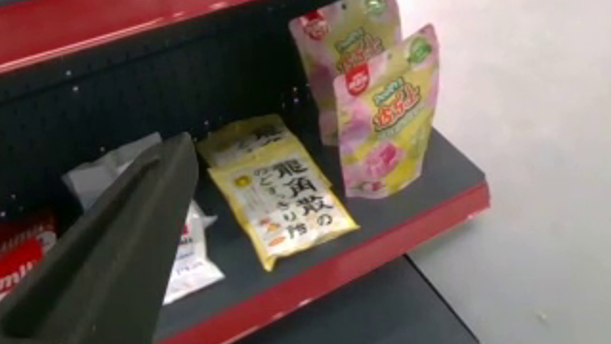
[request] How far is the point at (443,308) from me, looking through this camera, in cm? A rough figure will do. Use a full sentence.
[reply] Relative to the camera, the point at (443,308) sits at a depth of 117 cm.
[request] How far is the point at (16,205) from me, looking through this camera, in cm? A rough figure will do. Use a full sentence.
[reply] Relative to the camera, the point at (16,205) sits at a depth of 89 cm.
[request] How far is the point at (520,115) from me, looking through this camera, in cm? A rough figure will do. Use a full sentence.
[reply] Relative to the camera, the point at (520,115) sits at a depth of 169 cm.
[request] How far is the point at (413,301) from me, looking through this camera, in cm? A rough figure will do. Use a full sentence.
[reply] Relative to the camera, the point at (413,301) sits at a depth of 119 cm.
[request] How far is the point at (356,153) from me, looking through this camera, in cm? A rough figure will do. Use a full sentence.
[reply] Relative to the camera, the point at (356,153) sits at a depth of 78 cm.
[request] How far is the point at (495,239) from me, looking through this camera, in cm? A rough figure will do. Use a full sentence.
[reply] Relative to the camera, the point at (495,239) sits at a depth of 139 cm.
